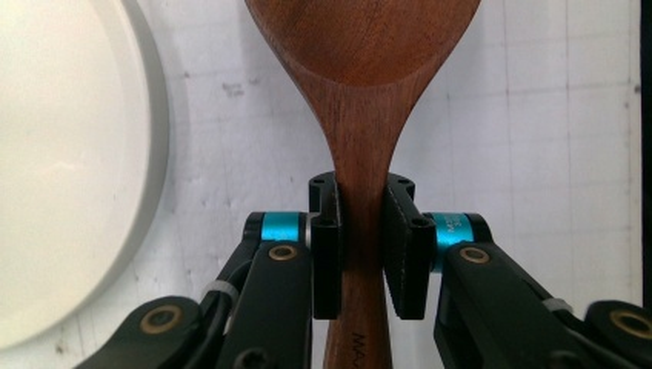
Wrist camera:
Question: How far off is pixel (137, 96) from whoever took this picture? No need to be exact.
Answer: 5 in

Question: Find the depth of pixel (142, 268). No need to be exact.
Answer: 6 in

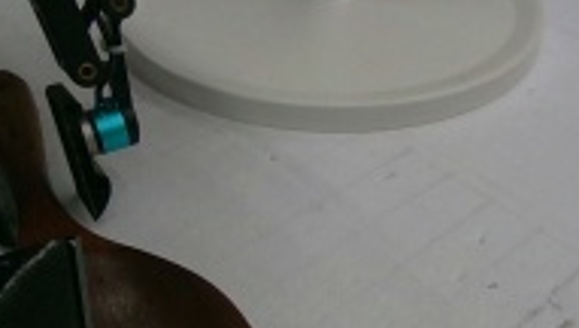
Question: How far off is pixel (435, 274) from whoever took this picture? No need to be exact.
Answer: 8 in

Question: Find the depth of pixel (292, 262). No need to be exact.
Answer: 8 in

